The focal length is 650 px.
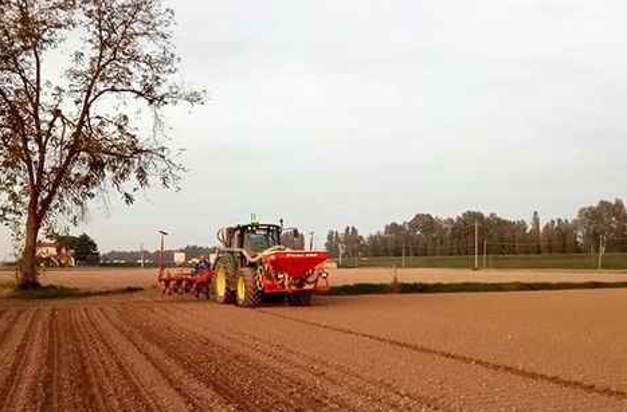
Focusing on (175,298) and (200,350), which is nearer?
(200,350)

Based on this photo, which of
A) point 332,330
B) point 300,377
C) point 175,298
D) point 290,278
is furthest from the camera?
point 175,298

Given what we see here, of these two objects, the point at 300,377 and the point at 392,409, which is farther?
the point at 300,377

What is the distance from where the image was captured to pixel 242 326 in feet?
46.2

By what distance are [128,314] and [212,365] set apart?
31.1ft

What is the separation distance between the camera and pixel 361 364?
9.26 metres

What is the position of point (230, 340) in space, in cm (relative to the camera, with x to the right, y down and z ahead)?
(-152, 245, 1178)

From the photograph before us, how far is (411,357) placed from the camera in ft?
33.1

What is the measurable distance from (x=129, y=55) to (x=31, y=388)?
21.4m

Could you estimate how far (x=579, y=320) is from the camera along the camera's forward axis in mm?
17023

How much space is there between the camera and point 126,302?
22.8 meters

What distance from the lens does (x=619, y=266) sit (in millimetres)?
78705

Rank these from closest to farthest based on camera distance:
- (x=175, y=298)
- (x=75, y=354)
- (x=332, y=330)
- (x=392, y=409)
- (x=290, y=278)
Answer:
1. (x=392, y=409)
2. (x=75, y=354)
3. (x=332, y=330)
4. (x=290, y=278)
5. (x=175, y=298)

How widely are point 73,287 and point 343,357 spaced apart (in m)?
24.0

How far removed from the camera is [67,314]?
1791cm

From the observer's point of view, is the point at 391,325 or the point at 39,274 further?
the point at 39,274

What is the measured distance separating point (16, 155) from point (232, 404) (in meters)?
21.2

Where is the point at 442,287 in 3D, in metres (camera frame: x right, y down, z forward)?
(6.26, 4.01, 31.96)

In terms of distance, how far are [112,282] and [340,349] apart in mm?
31368

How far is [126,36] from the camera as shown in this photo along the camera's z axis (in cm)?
2641

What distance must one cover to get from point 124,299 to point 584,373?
18865mm

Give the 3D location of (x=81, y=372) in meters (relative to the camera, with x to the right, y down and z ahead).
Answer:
(-3.04, 2.18, 8.40)

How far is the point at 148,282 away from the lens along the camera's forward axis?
38089mm
